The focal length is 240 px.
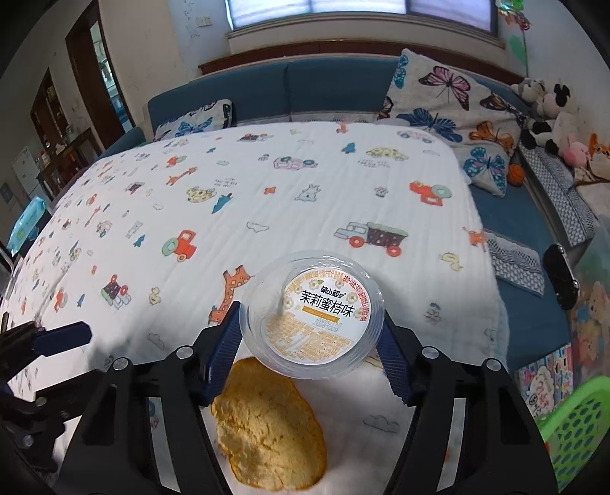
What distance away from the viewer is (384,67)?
71.9cm

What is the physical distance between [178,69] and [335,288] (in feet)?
5.545

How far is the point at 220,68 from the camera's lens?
1133 millimetres

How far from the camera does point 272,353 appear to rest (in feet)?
0.329

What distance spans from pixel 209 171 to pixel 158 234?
0.111m

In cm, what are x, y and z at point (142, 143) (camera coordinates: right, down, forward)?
(-115.7, -71.4, 123.4)

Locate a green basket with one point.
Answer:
(571, 426)

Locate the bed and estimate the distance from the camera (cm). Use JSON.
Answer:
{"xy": [305, 191], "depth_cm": 22.7}

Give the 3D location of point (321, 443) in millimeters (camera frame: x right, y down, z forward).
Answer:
(7, 99, 86)

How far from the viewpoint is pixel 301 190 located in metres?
0.228

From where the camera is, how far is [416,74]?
0.638 m

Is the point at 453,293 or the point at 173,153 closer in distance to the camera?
the point at 453,293

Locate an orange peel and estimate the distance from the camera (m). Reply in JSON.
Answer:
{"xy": [266, 426], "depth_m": 0.100}

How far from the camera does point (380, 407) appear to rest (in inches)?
4.06

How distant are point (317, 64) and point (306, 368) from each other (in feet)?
3.611

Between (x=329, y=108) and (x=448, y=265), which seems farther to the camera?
(x=329, y=108)

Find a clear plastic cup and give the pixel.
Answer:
(312, 316)

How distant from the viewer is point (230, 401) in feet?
0.334

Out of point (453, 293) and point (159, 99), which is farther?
point (159, 99)

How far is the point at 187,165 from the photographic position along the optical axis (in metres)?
0.308

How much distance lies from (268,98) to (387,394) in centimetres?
119.1
